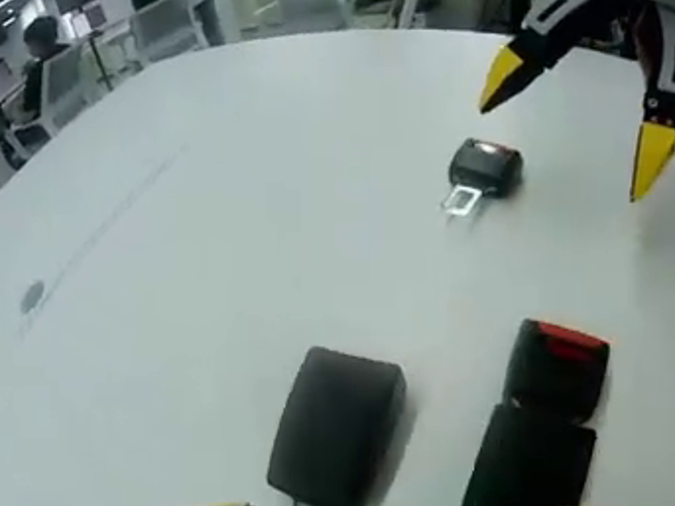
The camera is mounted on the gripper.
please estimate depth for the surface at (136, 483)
19.9cm
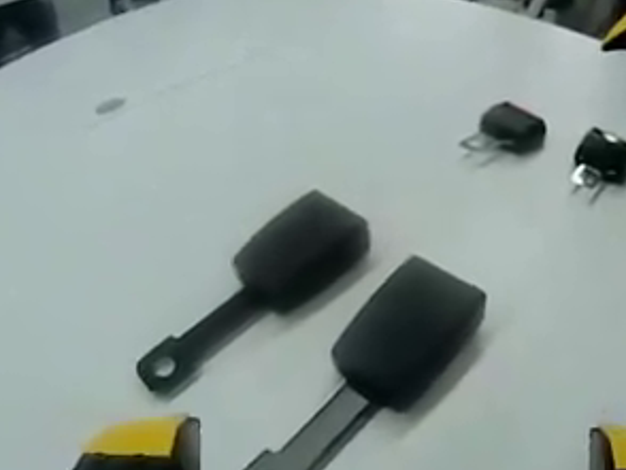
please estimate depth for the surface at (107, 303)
26.7cm
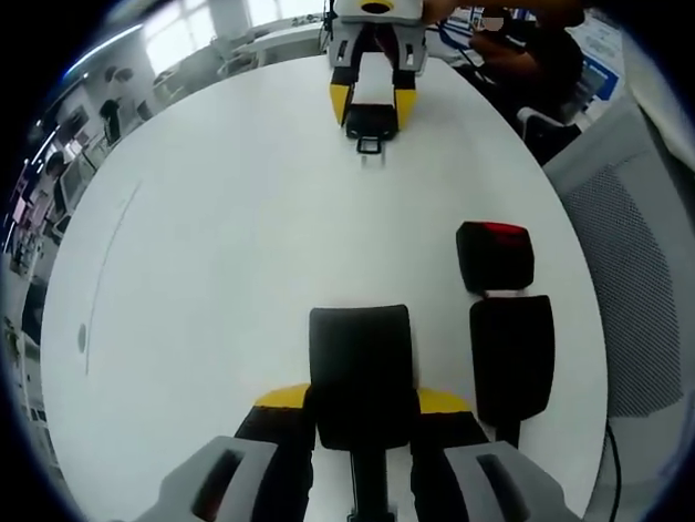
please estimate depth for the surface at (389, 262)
16.2cm
